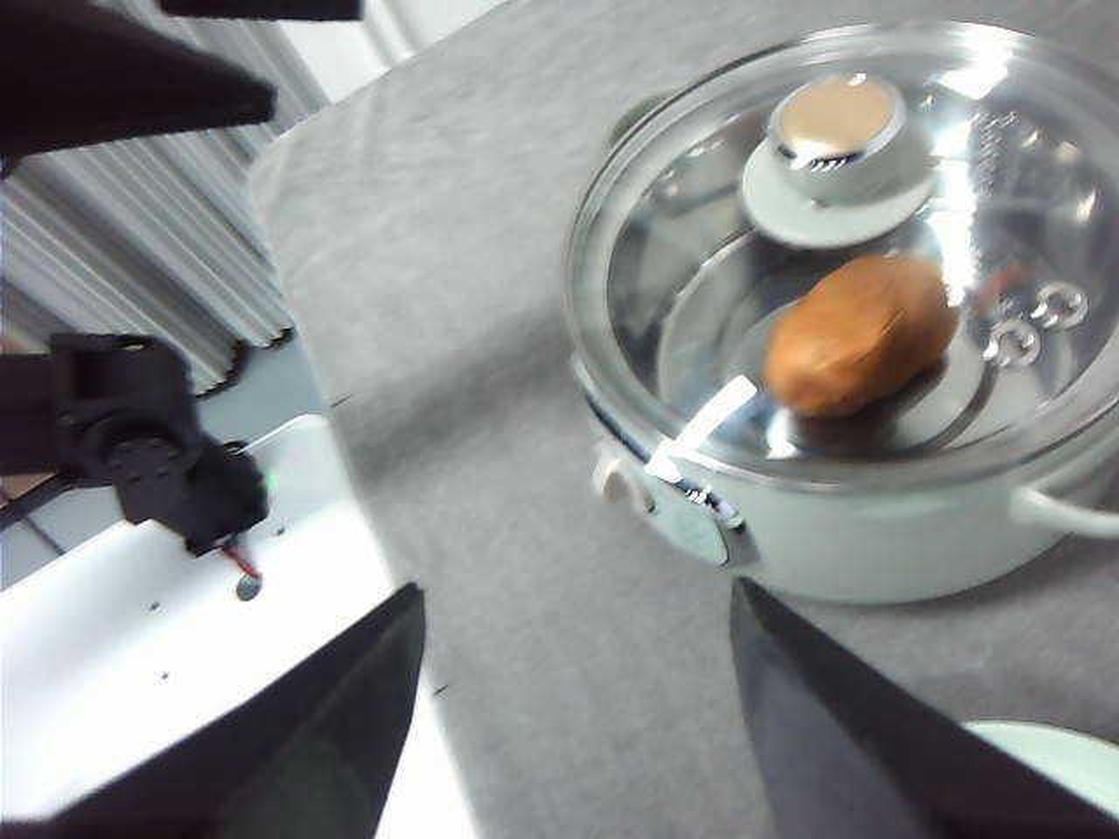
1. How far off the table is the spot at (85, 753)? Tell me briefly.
The spot at (85, 753) is 0.0 cm above the table.
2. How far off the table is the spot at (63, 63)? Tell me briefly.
Relative to the table, the height of the spot at (63, 63) is 32.0 cm.
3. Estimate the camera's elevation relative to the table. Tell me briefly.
The lens's height over the table is 39.6 cm.
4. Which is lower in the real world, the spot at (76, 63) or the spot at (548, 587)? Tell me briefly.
Of the spot at (76, 63) and the spot at (548, 587), the spot at (548, 587) is lower.
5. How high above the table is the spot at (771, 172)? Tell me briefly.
Relative to the table, the height of the spot at (771, 172) is 17.1 cm.
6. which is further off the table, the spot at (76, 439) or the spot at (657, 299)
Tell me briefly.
The one that's higher is the spot at (76, 439).
